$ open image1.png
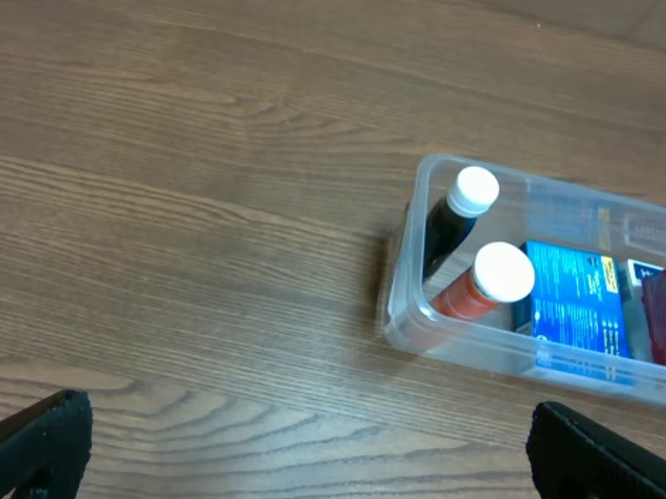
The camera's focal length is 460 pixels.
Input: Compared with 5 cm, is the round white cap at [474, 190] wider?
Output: No
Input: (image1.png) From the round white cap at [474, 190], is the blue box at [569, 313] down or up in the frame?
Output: Down
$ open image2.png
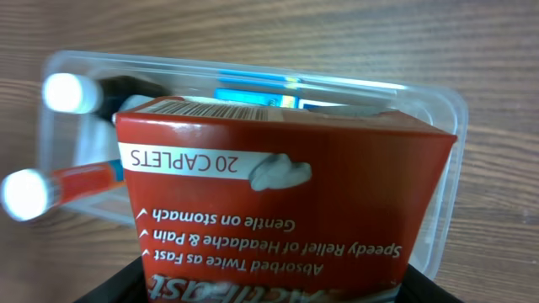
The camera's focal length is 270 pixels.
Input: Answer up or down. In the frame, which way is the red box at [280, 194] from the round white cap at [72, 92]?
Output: Down
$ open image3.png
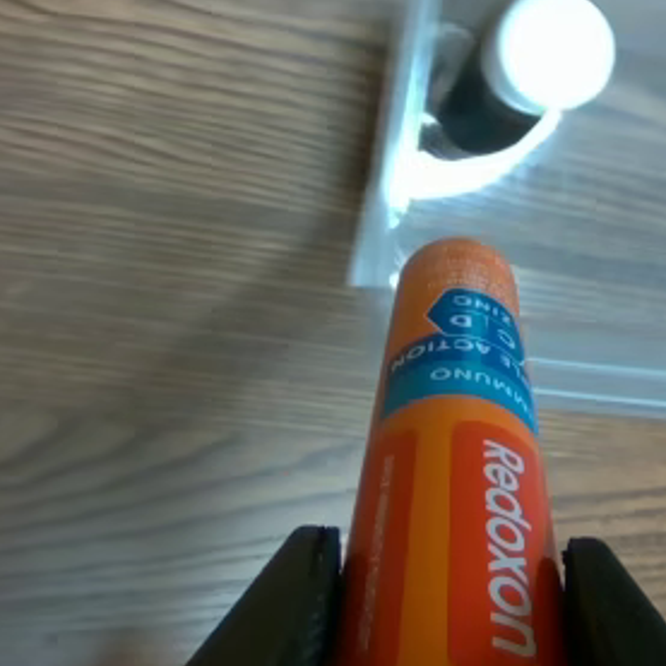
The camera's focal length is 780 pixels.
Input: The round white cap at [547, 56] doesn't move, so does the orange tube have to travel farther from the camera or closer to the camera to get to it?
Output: Farther
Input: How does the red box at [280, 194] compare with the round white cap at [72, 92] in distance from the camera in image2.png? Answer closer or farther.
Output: Closer
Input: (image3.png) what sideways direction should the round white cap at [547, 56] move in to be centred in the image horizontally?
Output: Left
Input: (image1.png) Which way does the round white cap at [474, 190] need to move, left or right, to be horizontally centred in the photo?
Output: Left
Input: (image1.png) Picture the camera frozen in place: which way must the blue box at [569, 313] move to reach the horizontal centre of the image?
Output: Left
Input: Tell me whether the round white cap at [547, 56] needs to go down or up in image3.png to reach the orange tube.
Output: Down
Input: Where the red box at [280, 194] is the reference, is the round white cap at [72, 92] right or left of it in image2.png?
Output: Left
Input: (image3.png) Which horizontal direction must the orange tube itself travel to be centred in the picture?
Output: Left
